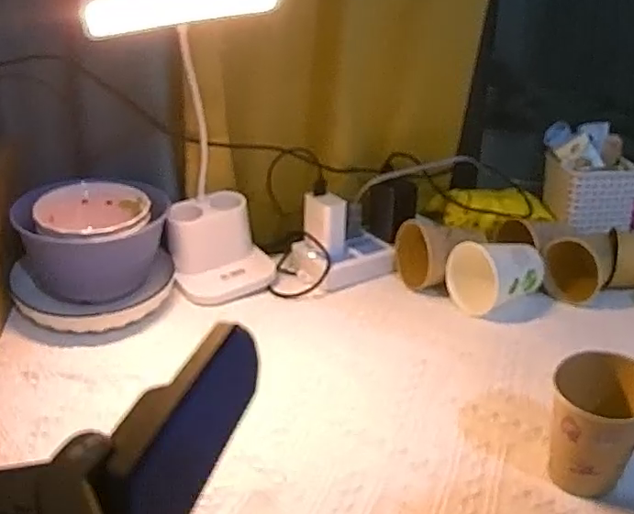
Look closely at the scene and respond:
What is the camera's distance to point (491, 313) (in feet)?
1.779

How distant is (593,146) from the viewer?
2.007 feet

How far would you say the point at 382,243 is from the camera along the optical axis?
2.068 feet

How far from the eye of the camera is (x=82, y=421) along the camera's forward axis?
0.387 m

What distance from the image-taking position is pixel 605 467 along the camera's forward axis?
30.3 centimetres

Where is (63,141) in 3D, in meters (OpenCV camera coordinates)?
(-0.287, -0.113, 0.572)

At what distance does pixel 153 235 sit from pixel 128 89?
6.02 inches

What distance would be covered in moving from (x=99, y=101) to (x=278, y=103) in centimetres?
19.6

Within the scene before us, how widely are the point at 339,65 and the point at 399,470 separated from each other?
1.306ft

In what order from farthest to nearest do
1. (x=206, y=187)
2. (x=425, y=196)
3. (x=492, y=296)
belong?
(x=425, y=196)
(x=206, y=187)
(x=492, y=296)

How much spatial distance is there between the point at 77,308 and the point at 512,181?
53.9 centimetres

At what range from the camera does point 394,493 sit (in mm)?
345

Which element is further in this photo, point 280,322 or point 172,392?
point 280,322

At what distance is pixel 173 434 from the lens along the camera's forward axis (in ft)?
0.297

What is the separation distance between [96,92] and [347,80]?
0.886 ft

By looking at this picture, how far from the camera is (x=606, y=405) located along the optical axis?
0.342 meters

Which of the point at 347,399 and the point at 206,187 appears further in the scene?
the point at 206,187

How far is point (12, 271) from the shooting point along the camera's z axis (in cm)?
50.8

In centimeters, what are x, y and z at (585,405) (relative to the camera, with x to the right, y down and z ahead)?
(17.6, 10.7, 34.5)

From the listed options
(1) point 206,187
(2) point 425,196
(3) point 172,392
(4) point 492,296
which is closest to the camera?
(3) point 172,392

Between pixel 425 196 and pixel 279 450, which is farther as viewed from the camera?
pixel 425 196

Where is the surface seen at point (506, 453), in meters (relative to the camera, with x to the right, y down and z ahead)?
(0.127, 0.144, 0.369)

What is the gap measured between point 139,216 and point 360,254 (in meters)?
0.236
